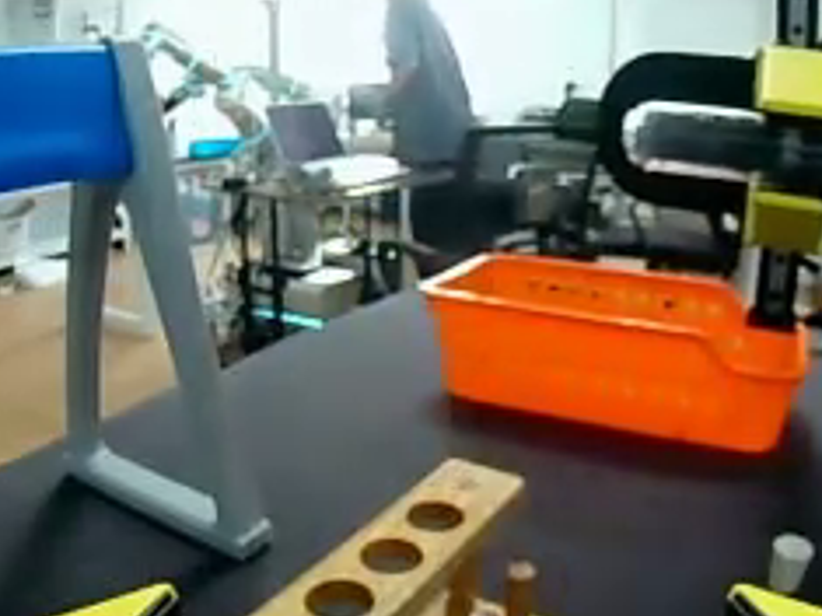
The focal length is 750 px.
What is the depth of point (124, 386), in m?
2.56
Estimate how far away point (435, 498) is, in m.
0.29
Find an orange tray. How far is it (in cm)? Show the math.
Pixel: (564, 341)
Opposite edges: (431, 309), (798, 381)
Span in pixels = √((798 − 431)² + (381 − 309)²) = 374 px
Real span ≈ 27.6 cm
Distance from the camera = focal length × real span ÷ span in pixels = 750 × 27.6 ÷ 374 = 55.3 cm
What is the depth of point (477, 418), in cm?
56.0
